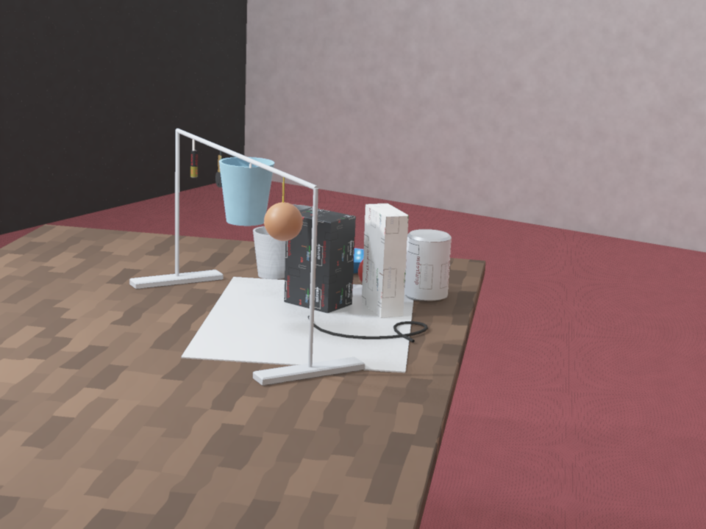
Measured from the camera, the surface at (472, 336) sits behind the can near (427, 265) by 191 cm.
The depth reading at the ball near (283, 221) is 170 cm.
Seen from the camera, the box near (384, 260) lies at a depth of 194 cm.
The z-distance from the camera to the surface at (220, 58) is 602 cm.
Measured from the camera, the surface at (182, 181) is 592 cm away.
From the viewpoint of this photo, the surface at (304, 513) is 130 cm away.
